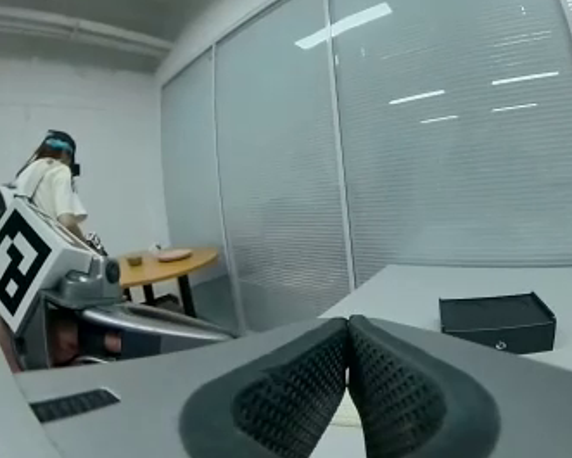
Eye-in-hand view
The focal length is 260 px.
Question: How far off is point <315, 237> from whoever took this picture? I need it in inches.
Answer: 61.0 in

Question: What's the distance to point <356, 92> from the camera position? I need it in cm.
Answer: 118.3 cm

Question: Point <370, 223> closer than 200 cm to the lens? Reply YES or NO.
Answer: YES

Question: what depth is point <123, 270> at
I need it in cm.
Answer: 173.3 cm

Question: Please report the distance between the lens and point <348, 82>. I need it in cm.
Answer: 120.6 cm

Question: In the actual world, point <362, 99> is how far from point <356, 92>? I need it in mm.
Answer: 52 mm

